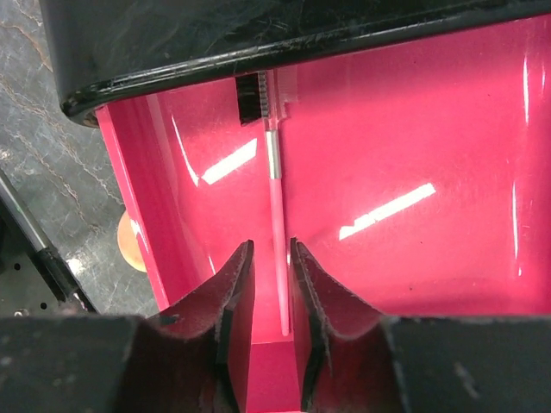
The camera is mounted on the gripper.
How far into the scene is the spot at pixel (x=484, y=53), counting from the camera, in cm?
About 14 centimeters.
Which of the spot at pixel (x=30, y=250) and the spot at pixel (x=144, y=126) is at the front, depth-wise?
Closer: the spot at pixel (x=144, y=126)
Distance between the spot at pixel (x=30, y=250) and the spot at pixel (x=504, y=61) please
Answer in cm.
That's roughly 36 centimeters.
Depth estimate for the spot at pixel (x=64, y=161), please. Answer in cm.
The depth is 31 centimeters.
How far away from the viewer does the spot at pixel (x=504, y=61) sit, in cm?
It's about 14 centimeters away.
